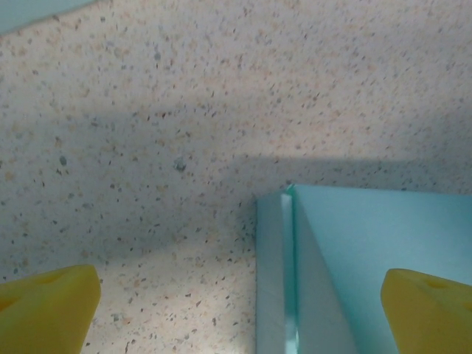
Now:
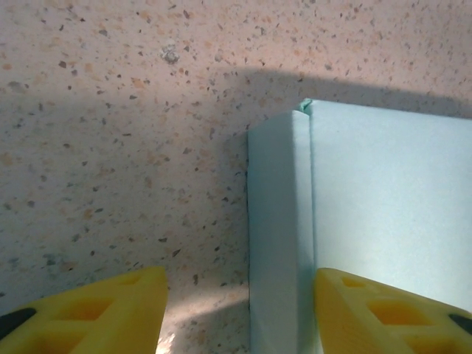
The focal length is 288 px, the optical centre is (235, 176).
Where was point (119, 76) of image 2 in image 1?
[147, 186]
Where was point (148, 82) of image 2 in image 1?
[167, 186]
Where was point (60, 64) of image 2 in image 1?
[111, 186]
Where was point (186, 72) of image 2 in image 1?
[191, 174]
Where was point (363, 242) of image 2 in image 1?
hidden
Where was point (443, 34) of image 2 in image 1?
[393, 98]
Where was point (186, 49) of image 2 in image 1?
[190, 158]
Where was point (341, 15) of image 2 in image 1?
[302, 106]
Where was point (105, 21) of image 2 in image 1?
[135, 152]
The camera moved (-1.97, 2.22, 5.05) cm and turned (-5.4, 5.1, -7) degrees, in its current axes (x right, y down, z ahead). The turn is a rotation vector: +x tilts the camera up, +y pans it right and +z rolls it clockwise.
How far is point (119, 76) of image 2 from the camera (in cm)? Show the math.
Same point in image 1: (147, 186)
Lens distortion: small
Corrected for the turn = (147, 186) rotated by (5.4, -5.1, 7) degrees = (119, 146)
Shift in y = 146 − 76 = 70 px
Pixels from centre = 146 − 176 = -30 px
Depth = (focal length × move down − pixels from centre × move ahead) / shift = (288 × 2.22 − (-30) × 5.05) / 70 = (639.36 − (-151.5)) / 70 = 790.86 / 70 = 11.3 cm
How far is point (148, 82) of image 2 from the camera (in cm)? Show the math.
Same point in image 1: (167, 186)
Lens distortion: small
Corrected for the turn = (167, 186) rotated by (5.4, -5.1, 7) degrees = (140, 149)
Shift in y = 149 − 82 = 67 px
Pixels from centre = 149 − 176 = -27 px
Depth = (focal length × move down − pixels from centre × move ahead) / shift = (288 × 2.22 − (-27) × 5.05) / 67 = (639.36 − (-136.35)) / 67 = 775.71 / 67 = 11.6 cm
